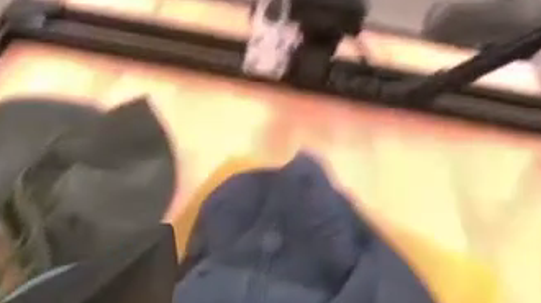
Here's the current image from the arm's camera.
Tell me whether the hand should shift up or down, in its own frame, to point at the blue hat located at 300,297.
You'd move down.
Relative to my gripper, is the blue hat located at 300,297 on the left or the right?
Left, I think.
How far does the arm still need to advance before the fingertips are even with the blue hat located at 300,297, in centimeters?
18.6cm or so.
